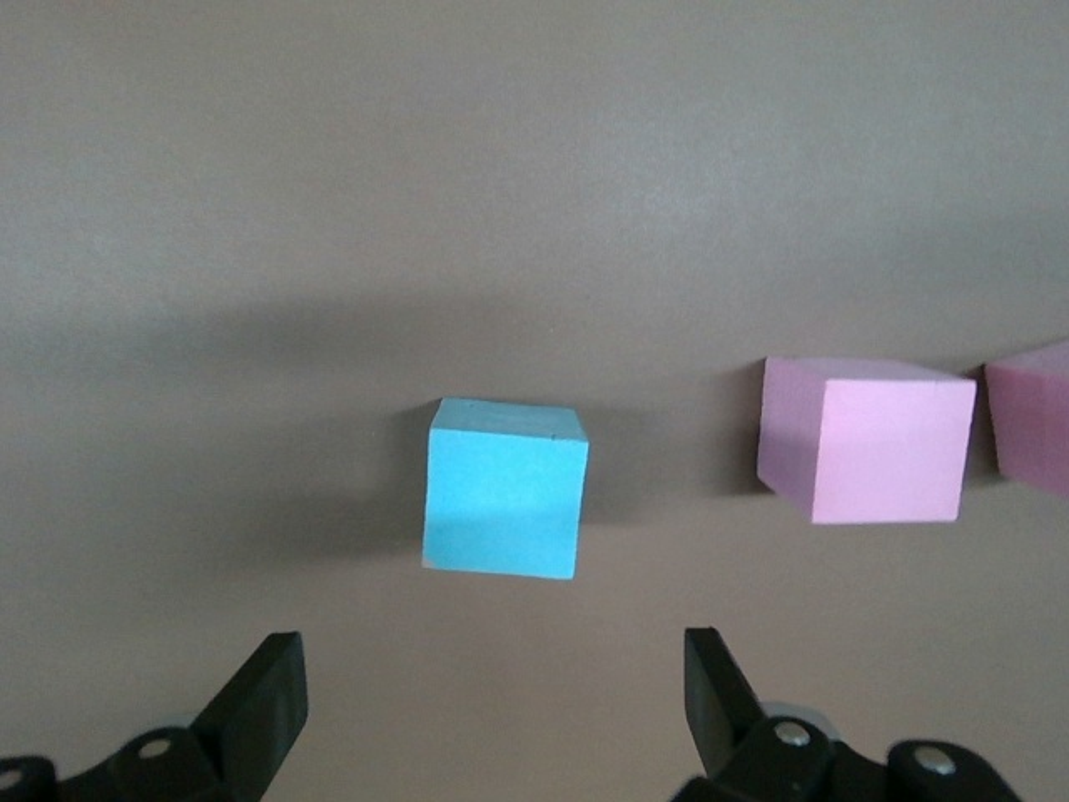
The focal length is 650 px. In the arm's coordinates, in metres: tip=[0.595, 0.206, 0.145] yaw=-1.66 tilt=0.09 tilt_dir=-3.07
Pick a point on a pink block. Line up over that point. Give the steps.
Pink block: pixel (862, 435)
Where the gripper would land: (504, 510)
Error right in the image ~ 0.141 m
Error up in the image ~ 0.027 m
Image right, in the arm's axes = (cos(yaw), sin(yaw)) = (cos(-1.66), sin(-1.66)) = (-0.089, -0.996)
Image up, in the arm's axes = (-sin(yaw), cos(yaw)) = (0.996, -0.089)
Move = error right * image right + error up * image up = 0.141 * (-0.089, -0.996) + 0.027 * (0.996, -0.089) = (0.014, -0.143) m
Goal = tip + move = (0.595, 0.206) + (0.014, -0.143) = (0.609, 0.063) m
Length of the move = sqrt(0.014**2 + (-0.143)**2) = 0.144 m
Lined up to begin with (within 0.02 m)? 0.144 >= 0.02, so no
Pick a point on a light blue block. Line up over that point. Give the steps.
Light blue block: pixel (506, 463)
Where the gripper would land: (504, 510)
Error right in the image ~ 0.001 m
Error up in the image ~ 0.019 m
Image right, in the arm's axes = (cos(yaw), sin(yaw)) = (cos(-1.66), sin(-1.66)) = (-0.089, -0.996)
Image up, in the arm's axes = (-sin(yaw), cos(yaw)) = (0.996, -0.089)
Move = error right * image right + error up * image up = 0.001 * (-0.089, -0.996) + 0.019 * (0.996, -0.089) = (0.019, -0.003) m
Goal = tip + move = (0.595, 0.206) + (0.019, -0.003) = (0.614, 0.203) m
Length of the move = sqrt(0.019**2 + (-0.003)**2) = 0.019 m
Lined up to begin with (within 0.02 m)? 0.019 < 0.02, so yes
